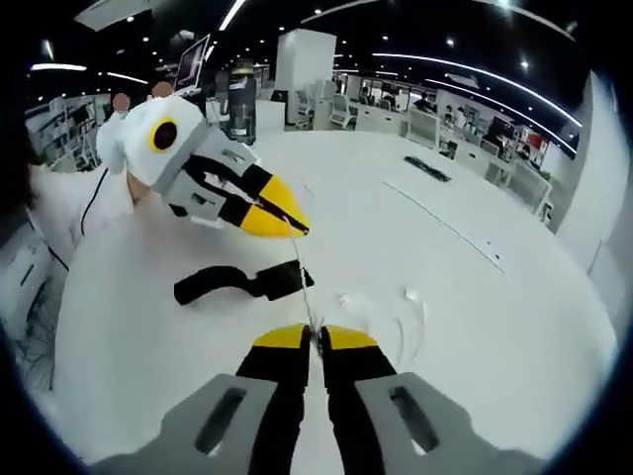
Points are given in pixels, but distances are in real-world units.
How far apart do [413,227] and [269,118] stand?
6.568ft

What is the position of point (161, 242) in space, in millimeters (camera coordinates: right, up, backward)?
(-186, -9, -205)

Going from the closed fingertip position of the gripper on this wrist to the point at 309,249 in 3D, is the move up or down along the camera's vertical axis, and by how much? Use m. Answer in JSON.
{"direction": "up", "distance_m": 0.040}

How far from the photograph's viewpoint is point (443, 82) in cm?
328.6

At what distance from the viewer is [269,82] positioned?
160.65 inches

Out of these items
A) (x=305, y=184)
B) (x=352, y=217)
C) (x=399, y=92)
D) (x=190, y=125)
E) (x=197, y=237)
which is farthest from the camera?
(x=399, y=92)

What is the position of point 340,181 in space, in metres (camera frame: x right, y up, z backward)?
(0.048, 0.099, -0.375)

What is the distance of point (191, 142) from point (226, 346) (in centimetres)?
16.5

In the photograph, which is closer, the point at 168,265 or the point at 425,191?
the point at 168,265

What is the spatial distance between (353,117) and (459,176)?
272.5cm

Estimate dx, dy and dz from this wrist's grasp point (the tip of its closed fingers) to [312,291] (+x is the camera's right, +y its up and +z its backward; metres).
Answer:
(-0.014, 0.005, -0.055)

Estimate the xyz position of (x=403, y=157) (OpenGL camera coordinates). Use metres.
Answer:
(0.273, 0.239, -0.574)

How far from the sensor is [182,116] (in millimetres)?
117

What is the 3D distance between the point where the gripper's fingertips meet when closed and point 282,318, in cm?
5.0

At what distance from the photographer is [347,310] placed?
0.562 ft

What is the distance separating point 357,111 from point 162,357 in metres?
3.246

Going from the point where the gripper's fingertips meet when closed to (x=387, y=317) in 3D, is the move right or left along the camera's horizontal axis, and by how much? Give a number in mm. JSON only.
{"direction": "right", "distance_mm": 53}

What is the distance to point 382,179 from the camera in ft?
1.328

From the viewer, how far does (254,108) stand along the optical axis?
0.466 meters

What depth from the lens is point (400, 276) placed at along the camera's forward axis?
0.207 m

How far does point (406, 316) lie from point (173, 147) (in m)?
0.244

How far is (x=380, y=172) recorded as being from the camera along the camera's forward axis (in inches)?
17.21

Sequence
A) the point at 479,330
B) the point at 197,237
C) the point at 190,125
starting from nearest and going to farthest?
1. the point at 190,125
2. the point at 479,330
3. the point at 197,237

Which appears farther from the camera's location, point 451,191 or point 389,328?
point 451,191

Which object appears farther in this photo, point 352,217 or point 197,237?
point 352,217

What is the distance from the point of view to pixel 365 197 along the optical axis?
13.22 inches

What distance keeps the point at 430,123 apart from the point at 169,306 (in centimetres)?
247.5
